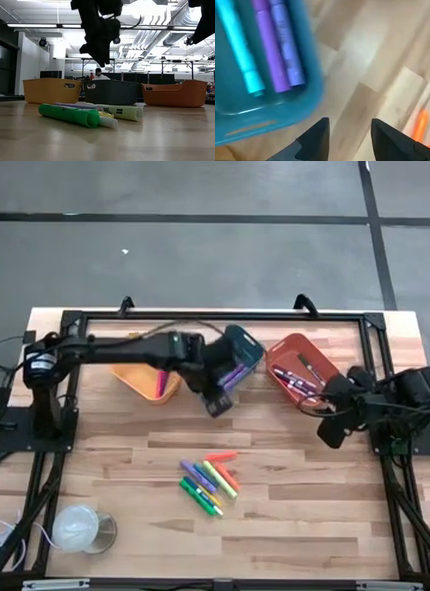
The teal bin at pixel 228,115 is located 16.0 cm from the end effector's fingertips.
